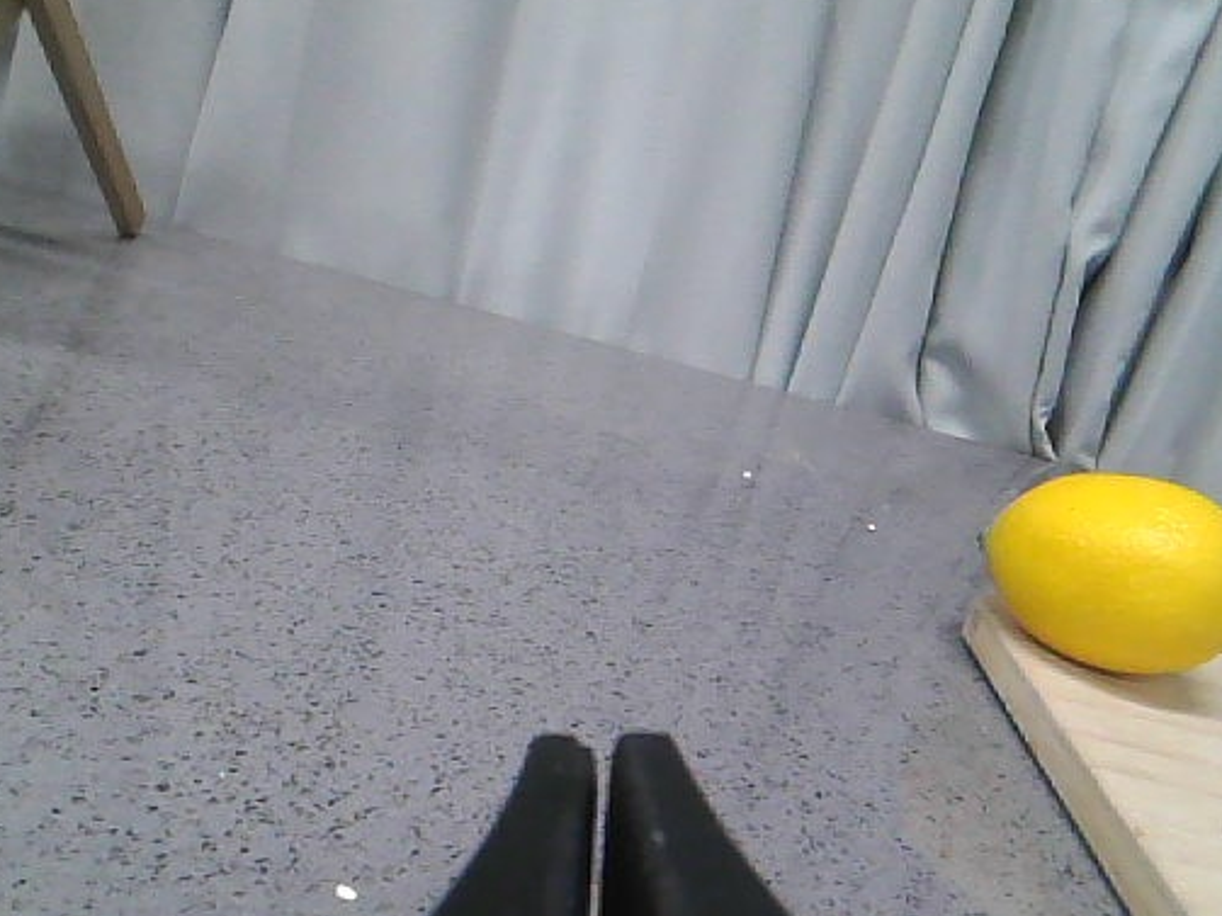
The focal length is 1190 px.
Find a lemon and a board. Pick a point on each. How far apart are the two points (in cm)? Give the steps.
Lemon: pixel (1126, 569), depth ≈ 38.3 cm
Board: pixel (1218, 783), depth ≈ 35.5 cm
Offset in the image plane ≈ 6.2 cm
Depth offset = 38.3 - 35.5 = 2.8 cm
Distance = √(offset in the image plane² + depth offset²) = √(6.2² + 2.8²) = 6.8 cm
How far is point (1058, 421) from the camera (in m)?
0.782
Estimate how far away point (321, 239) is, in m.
0.758
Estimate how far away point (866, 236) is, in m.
0.742
